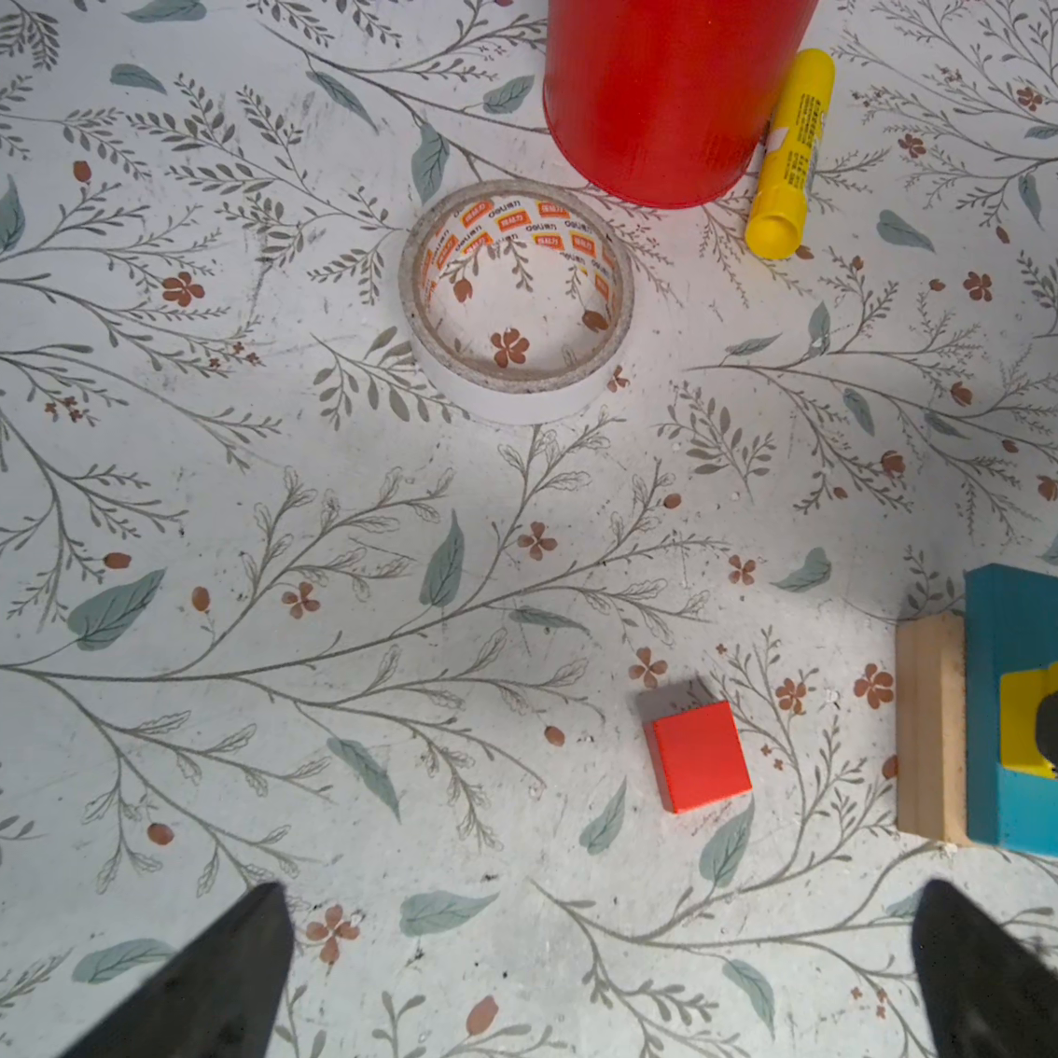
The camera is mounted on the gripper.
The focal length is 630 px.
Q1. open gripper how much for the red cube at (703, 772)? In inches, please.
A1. 1.2 inches

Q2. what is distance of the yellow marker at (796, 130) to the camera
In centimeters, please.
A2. 28.6 centimeters

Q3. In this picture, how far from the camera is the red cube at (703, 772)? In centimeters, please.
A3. 22.0 centimeters

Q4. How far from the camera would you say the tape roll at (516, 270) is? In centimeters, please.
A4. 27.4 centimeters

